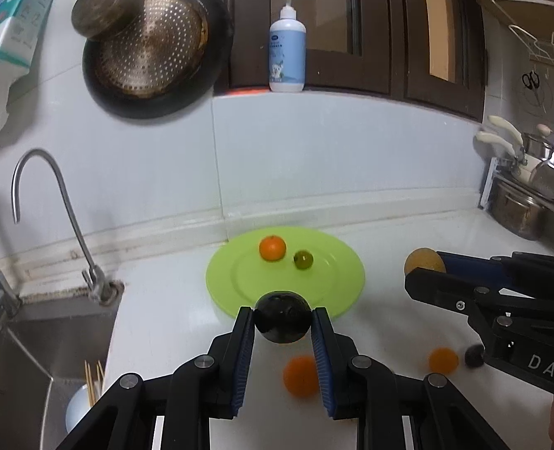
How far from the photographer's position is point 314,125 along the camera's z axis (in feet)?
1.315

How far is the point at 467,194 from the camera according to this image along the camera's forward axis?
22.10 inches

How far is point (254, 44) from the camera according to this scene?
36.8 centimetres

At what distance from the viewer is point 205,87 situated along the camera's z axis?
31.9 centimetres

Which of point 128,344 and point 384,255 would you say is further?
point 384,255

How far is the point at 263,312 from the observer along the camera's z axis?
111 millimetres

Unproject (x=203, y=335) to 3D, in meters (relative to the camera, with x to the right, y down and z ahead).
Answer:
(-0.088, 0.128, 0.269)

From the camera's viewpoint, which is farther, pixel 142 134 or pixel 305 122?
pixel 305 122

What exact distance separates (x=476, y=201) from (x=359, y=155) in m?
0.456

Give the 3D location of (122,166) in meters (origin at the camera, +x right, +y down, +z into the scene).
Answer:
(-0.247, -0.099, 0.347)

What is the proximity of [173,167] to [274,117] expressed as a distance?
0.582 feet

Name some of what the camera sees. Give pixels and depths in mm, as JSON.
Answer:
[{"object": "desk", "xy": [170, 300], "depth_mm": 319}, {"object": "mandarin", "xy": [272, 247], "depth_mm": 374}, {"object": "small green fruit", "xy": [303, 260], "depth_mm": 358}, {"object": "dark fruit", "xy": [282, 317], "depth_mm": 106}, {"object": "plate", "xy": [339, 296], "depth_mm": 303}]

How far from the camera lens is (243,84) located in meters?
0.401

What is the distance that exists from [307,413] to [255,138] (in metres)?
0.377

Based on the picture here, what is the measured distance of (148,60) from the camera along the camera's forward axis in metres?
0.252

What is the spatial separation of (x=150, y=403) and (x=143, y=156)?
37.8cm

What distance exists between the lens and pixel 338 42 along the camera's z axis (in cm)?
41.0

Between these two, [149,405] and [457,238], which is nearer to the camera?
[149,405]
